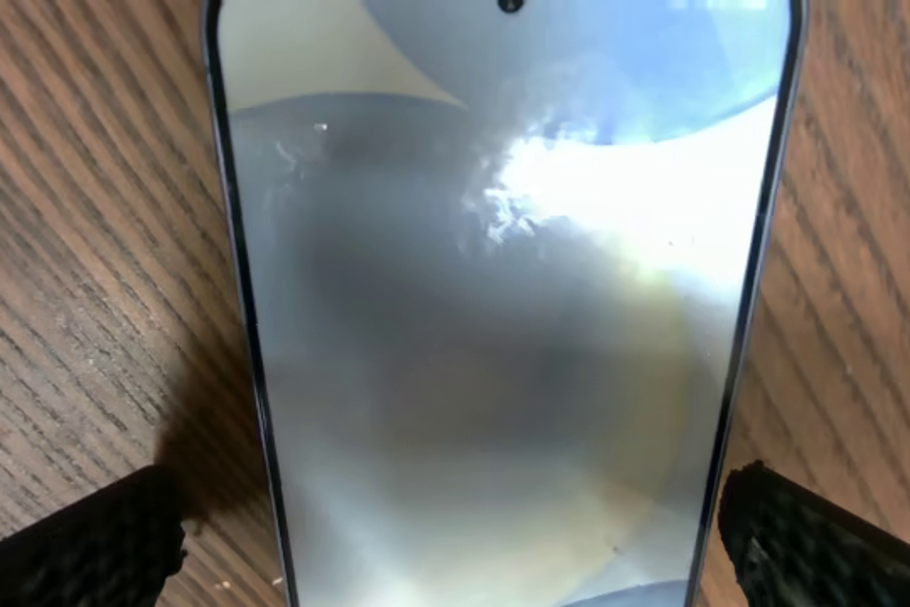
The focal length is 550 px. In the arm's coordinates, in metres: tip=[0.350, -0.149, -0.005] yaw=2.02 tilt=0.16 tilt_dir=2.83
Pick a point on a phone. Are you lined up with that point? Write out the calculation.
Phone: pixel (503, 157)
Going straight down, the gripper lands at: (432, 490)
Offset right in the picture ≈ 0.010 m
Offset up in the picture ≈ 0.057 m
Picture right, in the arm's axes = (cos(yaw), sin(yaw)) = (cos(2.02), sin(2.02)) = (-0.434, 0.901)
Picture up, in the arm's axes = (-sin(yaw), cos(yaw)) = (-0.901, -0.434)
Move = offset right * picture right + offset up * picture up = 0.010 * (-0.434, 0.901) + 0.057 * (-0.901, -0.434) = (-0.056, -0.016) m
New position = tip + move = (0.350, -0.149) + (-0.056, -0.016) = (0.294, -0.165) m
Length of the move = sqrt((-0.056)^2 + (-0.016)^2) = 0.058 m
Lined up (within 0.02 m)? 0.058 >= 0.02, so no
